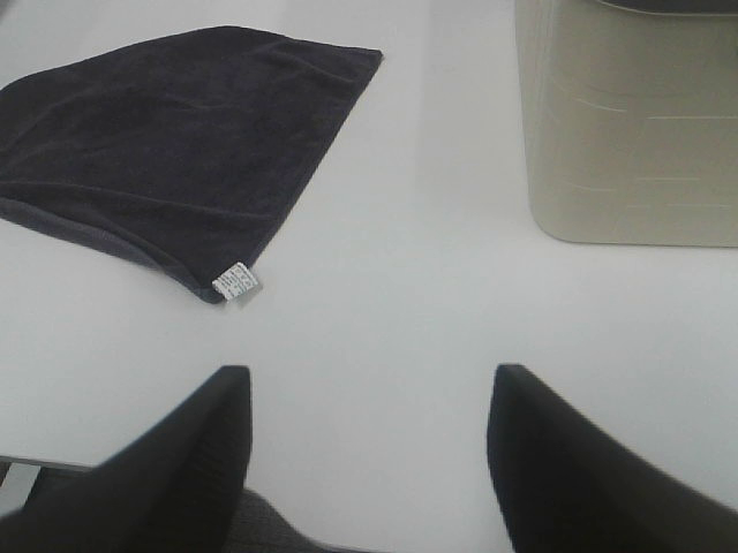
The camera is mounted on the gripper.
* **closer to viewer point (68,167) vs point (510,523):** point (510,523)
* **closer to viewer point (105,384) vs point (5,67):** point (105,384)
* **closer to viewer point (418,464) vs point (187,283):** point (418,464)
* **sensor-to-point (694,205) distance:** 36.8cm
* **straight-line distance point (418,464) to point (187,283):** 20.2cm
